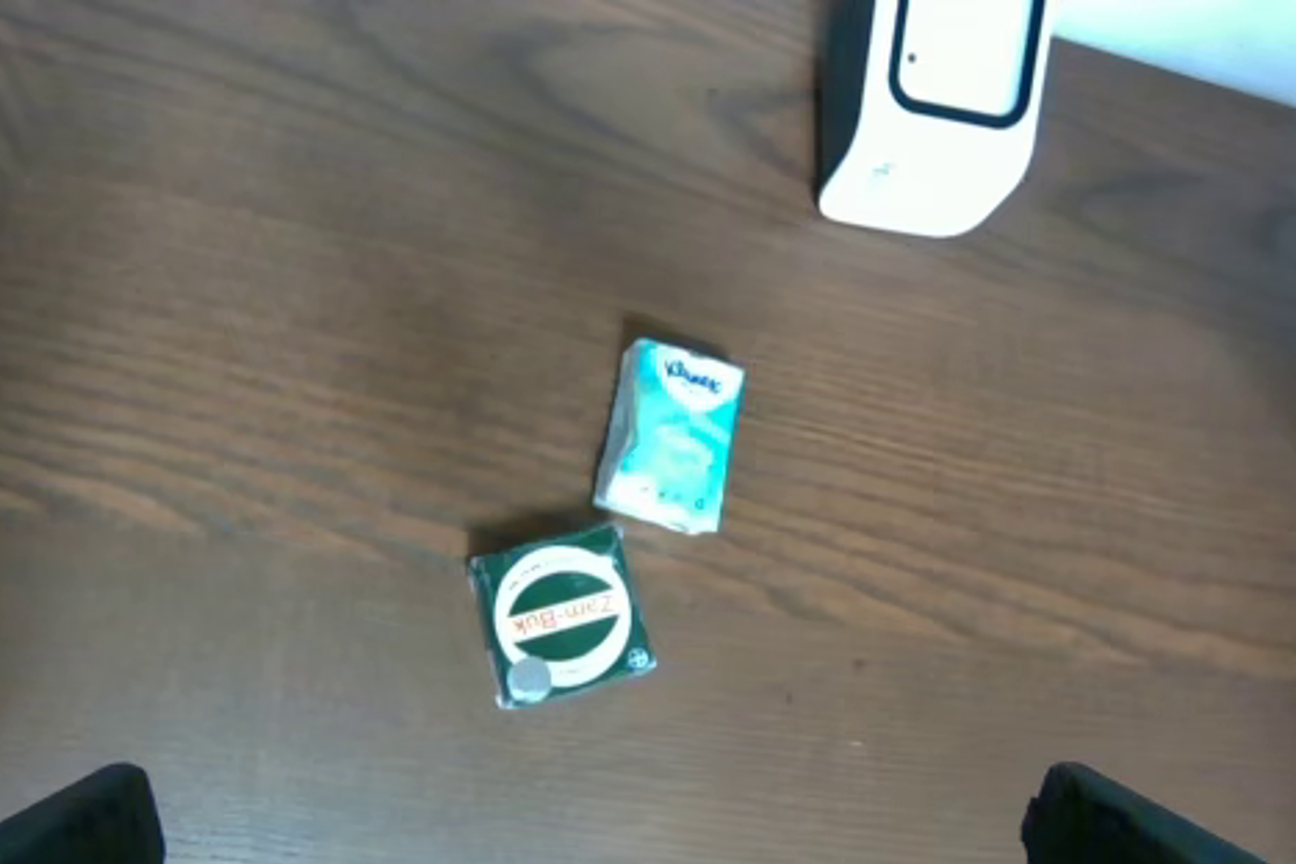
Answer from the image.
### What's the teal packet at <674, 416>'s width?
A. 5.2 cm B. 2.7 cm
A

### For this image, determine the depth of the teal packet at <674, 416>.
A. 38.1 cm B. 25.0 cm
A

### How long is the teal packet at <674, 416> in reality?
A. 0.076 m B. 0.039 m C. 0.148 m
A

